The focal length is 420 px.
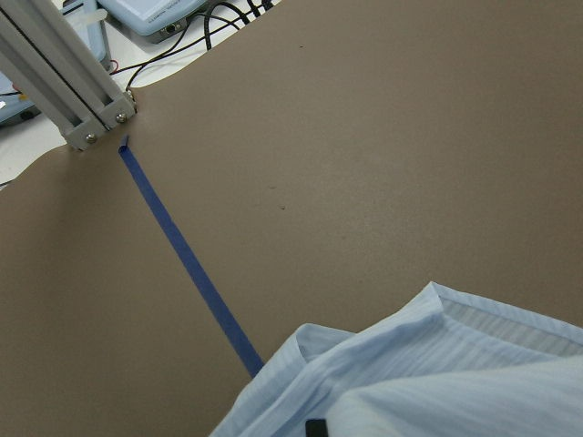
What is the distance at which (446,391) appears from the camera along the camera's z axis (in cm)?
21.7

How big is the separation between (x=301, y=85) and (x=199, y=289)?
7.64 inches

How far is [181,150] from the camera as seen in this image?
0.358 meters

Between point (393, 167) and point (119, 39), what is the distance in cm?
60.3

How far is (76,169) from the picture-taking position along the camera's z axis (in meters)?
0.380

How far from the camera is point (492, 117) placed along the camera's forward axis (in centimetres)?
29.0

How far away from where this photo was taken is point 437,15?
0.361 m

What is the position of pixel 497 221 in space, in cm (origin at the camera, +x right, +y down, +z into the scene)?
(12.1, 0.3, 24.9)

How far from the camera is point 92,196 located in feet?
1.174

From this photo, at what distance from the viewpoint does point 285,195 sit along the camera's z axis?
303mm

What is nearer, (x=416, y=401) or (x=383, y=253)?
(x=416, y=401)

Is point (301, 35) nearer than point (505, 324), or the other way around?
point (505, 324)

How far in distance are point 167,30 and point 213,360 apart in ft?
1.859

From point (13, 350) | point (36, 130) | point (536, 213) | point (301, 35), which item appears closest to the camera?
point (536, 213)

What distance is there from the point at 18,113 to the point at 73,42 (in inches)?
14.99

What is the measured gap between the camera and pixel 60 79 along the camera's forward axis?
13.31 inches

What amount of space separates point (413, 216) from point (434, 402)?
0.357 ft

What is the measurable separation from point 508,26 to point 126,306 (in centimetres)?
35.7

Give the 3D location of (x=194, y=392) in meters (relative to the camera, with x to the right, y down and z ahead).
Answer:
(-0.057, 0.102, 0.244)

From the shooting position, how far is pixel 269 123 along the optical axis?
0.347m

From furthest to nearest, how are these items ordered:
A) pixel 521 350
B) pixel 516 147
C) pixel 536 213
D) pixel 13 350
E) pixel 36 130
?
pixel 36 130, pixel 13 350, pixel 516 147, pixel 536 213, pixel 521 350

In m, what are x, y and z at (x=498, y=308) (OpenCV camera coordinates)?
(0.108, 0.048, 0.221)

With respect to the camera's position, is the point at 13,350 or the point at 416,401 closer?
the point at 416,401
